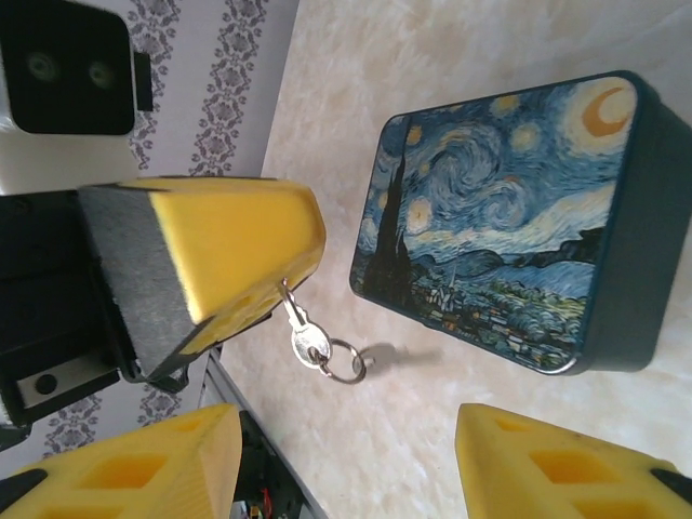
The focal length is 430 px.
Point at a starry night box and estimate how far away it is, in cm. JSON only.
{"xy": [527, 211], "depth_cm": 19.6}
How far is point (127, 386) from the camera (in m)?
0.729
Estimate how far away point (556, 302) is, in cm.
17.8
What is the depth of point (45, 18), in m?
0.129
